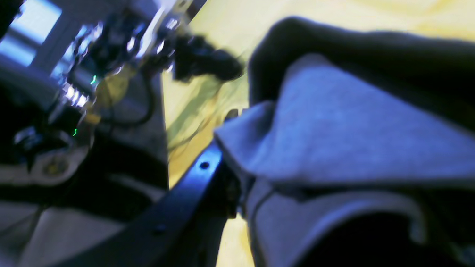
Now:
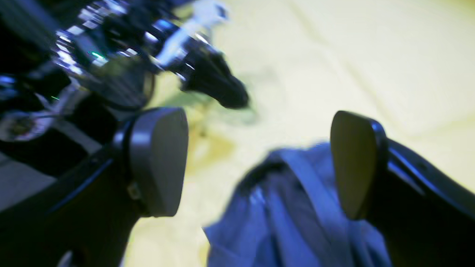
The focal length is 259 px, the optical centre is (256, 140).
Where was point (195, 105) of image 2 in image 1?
[208, 102]
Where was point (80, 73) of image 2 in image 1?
[89, 99]
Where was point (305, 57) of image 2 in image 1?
[300, 7]
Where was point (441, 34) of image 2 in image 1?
out of view
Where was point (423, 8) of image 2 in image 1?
out of view
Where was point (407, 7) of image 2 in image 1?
out of view
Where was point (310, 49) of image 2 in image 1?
out of view
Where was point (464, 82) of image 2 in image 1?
out of view
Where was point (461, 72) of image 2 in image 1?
out of view
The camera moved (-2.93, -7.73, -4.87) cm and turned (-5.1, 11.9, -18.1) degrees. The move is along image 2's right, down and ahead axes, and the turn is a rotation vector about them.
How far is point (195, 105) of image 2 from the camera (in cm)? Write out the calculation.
In image 1: (208, 102)
Lens distortion: small
With the camera's turn undone = (208, 102) rotated by (5.1, -11.9, 18.1) degrees = (168, 52)
Shift in y = 52 - 105 = -53 px
Pixels from centre = 52 - 140 = -88 px
Depth = (focal length * move down - pixels from centre * move ahead) / shift = (259 * (-7.73) - (-88) * (-4.87)) / (-53) = (-2002.07 - 428.56) / (-53) = -2430.63 / (-53) = 45.9 cm
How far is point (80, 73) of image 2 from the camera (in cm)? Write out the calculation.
In image 1: (89, 99)
Lens distortion: small
With the camera's turn undone = (89, 99) rotated by (5.1, -11.9, 18.1) degrees = (25, -5)
Shift in y = -5 - 73 = -78 px
Pixels from centre = -5 - 140 = -145 px
Depth = (focal length * move down - pixels from centre * move ahead) / shift = (259 * (-7.73) - (-145) * (-4.87)) / (-78) = (-2002.07 - 706.15) / (-78) = -2708.22 / (-78) = 34.7 cm
